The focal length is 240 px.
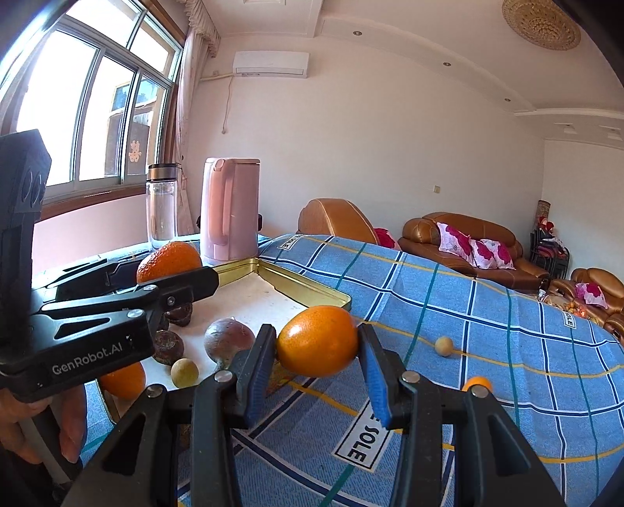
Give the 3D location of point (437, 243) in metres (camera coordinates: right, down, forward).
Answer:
(1.289, -0.258, 2.271)

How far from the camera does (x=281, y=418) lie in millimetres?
172

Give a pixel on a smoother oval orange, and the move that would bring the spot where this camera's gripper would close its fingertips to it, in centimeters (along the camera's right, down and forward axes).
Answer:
(318, 341), offset (0.0, -0.5, -3.0)

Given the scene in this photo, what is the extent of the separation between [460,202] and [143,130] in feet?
12.01

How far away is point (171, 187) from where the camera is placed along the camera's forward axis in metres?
0.37

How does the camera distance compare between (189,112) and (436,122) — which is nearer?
(189,112)

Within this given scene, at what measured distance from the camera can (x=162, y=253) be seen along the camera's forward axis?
12.6cm

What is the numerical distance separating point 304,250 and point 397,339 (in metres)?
0.28

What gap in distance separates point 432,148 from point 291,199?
181.6cm

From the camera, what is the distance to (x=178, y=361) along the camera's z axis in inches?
7.18

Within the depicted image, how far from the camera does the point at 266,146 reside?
2246 mm

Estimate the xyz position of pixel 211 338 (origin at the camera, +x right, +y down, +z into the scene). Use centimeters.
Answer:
(-9.5, 6.4, 20.0)

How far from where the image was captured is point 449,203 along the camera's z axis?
2615 millimetres

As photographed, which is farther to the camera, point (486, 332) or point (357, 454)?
point (486, 332)

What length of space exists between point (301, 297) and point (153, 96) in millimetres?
2492

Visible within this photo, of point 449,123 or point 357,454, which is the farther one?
point 449,123

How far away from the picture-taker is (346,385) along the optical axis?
21.6 centimetres

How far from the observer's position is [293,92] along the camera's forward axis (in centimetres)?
203.6
